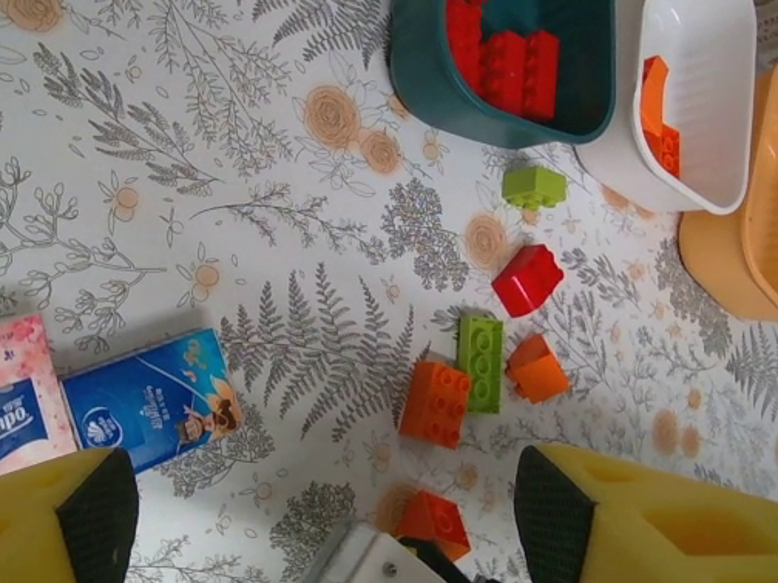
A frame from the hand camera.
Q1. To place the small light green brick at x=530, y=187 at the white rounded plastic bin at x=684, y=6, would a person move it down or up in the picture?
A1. Up

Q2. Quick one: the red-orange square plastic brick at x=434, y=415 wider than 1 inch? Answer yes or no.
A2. Yes

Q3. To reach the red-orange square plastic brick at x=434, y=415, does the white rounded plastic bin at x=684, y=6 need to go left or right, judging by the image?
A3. Left

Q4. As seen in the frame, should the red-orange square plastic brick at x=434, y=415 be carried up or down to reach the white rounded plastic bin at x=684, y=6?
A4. Up

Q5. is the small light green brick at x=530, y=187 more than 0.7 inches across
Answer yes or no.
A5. Yes

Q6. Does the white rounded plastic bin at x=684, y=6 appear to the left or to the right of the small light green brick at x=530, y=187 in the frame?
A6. Right

